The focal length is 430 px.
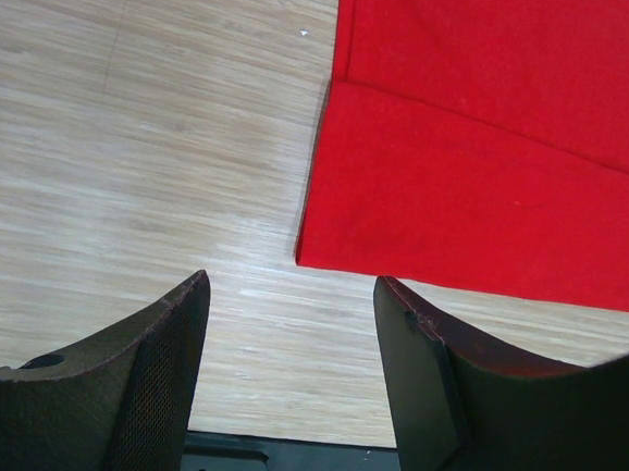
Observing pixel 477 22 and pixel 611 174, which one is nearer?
pixel 477 22

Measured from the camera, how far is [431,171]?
30.7 cm

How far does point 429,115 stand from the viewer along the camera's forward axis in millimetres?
297

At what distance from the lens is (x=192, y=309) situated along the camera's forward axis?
12.0 cm

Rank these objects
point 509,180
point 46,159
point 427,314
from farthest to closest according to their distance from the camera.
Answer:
point 509,180 → point 46,159 → point 427,314

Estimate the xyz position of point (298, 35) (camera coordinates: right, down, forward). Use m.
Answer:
(-0.010, -0.128, 0.271)

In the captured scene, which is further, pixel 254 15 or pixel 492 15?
pixel 492 15

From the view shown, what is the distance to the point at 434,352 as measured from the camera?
0.087m

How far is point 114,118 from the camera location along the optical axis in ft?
0.858

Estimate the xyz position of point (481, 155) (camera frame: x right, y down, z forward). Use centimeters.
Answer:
(12.1, -5.9, 31.1)

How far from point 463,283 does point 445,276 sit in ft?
0.054

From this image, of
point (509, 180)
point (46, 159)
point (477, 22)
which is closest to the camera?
point (46, 159)

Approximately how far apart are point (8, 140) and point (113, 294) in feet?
0.379

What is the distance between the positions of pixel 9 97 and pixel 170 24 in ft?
0.346

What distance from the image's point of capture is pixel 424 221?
31.6cm

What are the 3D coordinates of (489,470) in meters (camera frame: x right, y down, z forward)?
(0.028, 0.038, 0.070)

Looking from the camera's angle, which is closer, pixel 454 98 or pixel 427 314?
pixel 427 314

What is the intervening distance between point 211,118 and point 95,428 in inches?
9.35

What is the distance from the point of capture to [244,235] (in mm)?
297

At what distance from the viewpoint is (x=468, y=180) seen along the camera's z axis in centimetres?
31.5

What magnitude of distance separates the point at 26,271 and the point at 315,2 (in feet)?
0.838

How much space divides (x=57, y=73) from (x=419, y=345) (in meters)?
0.264

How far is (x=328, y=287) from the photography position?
31.9 centimetres
